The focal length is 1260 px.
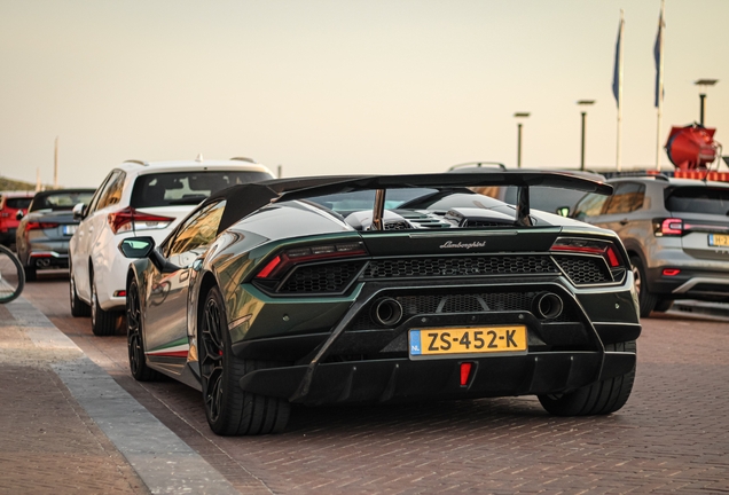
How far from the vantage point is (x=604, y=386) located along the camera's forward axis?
6.82 metres

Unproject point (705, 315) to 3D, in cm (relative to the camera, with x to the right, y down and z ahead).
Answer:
(453, 91, 1673)

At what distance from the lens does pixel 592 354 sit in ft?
20.6

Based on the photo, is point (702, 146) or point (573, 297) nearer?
point (573, 297)

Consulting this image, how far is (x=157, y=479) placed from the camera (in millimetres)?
5266

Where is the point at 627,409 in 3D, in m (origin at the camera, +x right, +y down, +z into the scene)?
(1.53, 0.94, 7.33)

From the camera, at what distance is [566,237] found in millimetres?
6258

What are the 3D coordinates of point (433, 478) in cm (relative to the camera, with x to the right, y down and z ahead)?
(30, 98, 536)

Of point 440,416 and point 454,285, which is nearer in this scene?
point 454,285

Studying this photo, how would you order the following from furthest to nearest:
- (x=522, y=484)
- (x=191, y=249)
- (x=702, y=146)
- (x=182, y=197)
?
(x=702, y=146) → (x=182, y=197) → (x=191, y=249) → (x=522, y=484)

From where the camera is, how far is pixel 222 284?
245 inches

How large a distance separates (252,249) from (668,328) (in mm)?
8671

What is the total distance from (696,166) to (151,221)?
31254mm

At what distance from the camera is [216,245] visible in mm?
6727

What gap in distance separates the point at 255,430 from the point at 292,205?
4.03 feet

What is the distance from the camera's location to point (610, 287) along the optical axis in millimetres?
6383

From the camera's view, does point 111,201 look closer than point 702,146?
Yes

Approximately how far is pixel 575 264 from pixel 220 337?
1835 mm

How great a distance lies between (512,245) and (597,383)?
1.16 meters

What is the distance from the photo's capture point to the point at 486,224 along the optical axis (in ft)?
21.0

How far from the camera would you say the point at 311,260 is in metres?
5.94

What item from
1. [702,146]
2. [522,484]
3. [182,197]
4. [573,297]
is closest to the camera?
[522,484]

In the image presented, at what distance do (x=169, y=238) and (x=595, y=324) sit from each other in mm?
3271
